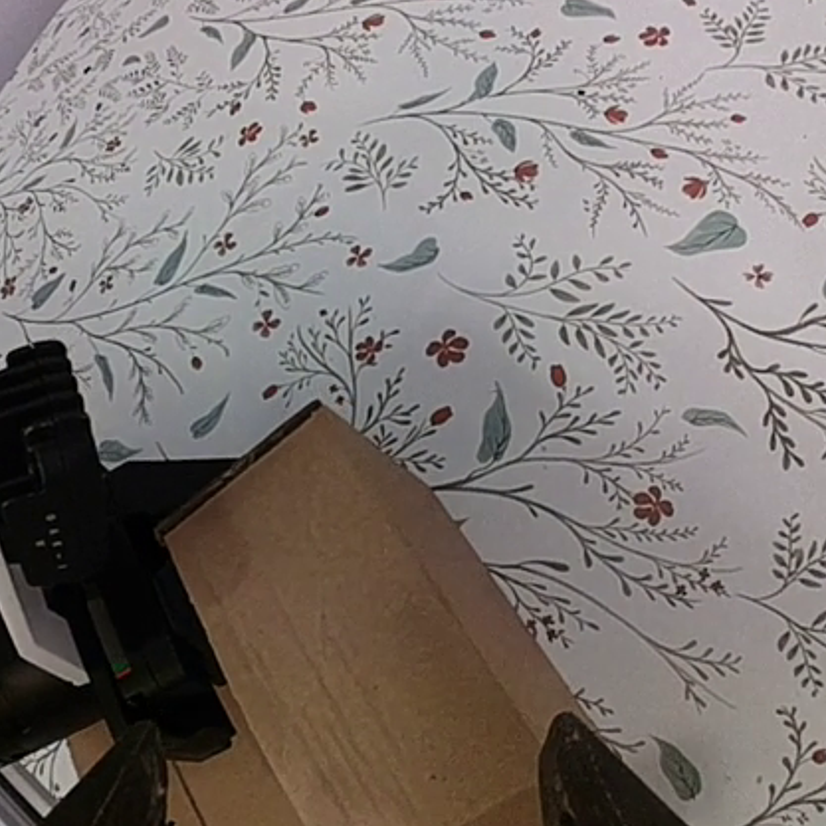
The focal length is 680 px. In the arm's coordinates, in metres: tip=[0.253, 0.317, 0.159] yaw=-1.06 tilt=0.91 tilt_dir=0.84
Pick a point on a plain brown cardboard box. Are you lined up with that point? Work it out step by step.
Plain brown cardboard box: at (391, 696)
Going straight down, the gripper lands at: (412, 737)
Gap right in the image ≈ -0.003 m
Gap up in the image ≈ 0.009 m
Image right, in the arm's axes = (cos(yaw), sin(yaw)) = (cos(-1.06), sin(-1.06)) = (0.489, -0.872)
Image up, in the arm's axes = (-sin(yaw), cos(yaw)) = (0.872, 0.489)
Move = gap right × image right + gap up × image up = -0.003 × (0.489, -0.872) + 0.009 × (0.872, 0.489) = (0.006, 0.007) m
Goal = tip + move = (0.253, 0.317) + (0.006, 0.007) = (0.259, 0.324) m
Distance to move = √(0.006² + 0.007²) = 0.009 m
Lined up (within 0.02 m)? 0.009 < 0.02, so yes
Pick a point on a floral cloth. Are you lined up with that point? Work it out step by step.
Floral cloth: at (599, 216)
Going straight down, the gripper lands at: (412, 737)
Gap right in the image ≈ 0.062 m
Gap up in the image ≈ 0.190 m
Image right, in the arm's axes = (cos(yaw), sin(yaw)) = (cos(-1.06), sin(-1.06)) = (0.489, -0.872)
Image up, in the arm's axes = (-sin(yaw), cos(yaw)) = (0.872, 0.489)
Move = gap right × image right + gap up × image up = 0.062 × (0.489, -0.872) + 0.190 × (0.872, 0.489) = (0.196, 0.039) m
Goal = tip + move = (0.253, 0.317) + (0.196, 0.039) = (0.449, 0.356) m
Distance to move = √(0.196² + 0.039²) = 0.200 m
Lined up (within 0.02 m)? 0.200 ≥ 0.02, so no
